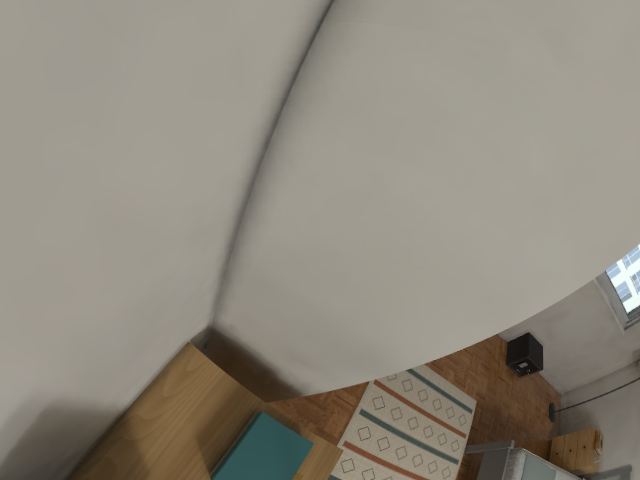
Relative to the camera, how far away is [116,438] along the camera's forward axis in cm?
37.5

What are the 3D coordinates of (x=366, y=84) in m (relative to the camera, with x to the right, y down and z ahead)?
(0.037, -0.124, 0.196)

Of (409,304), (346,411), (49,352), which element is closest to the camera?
(49,352)

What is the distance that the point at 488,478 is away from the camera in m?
1.129

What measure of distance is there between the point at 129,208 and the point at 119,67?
9.8cm

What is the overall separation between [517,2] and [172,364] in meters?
0.782

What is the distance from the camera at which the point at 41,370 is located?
12.6 cm

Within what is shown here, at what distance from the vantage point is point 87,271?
0.144 m

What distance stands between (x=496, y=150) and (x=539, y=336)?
124.85 inches

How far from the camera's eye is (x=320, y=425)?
1.335m

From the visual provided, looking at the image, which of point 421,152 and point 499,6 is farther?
point 421,152

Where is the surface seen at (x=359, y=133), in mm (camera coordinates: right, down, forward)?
(34, -91, 225)

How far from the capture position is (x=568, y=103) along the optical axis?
12.4cm

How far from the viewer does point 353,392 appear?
153.3 centimetres

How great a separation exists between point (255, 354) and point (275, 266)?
16.06 inches

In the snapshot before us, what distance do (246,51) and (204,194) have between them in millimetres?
135

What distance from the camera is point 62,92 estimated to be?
0.064m

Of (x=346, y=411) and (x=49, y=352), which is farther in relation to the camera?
(x=346, y=411)

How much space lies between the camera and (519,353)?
2156mm

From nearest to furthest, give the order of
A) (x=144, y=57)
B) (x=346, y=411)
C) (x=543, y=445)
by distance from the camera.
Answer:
(x=144, y=57)
(x=346, y=411)
(x=543, y=445)

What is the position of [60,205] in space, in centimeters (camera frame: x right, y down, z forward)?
(-13.1, -1.7, 9.6)

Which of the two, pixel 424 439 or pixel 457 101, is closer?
pixel 457 101

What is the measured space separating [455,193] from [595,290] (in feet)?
9.224
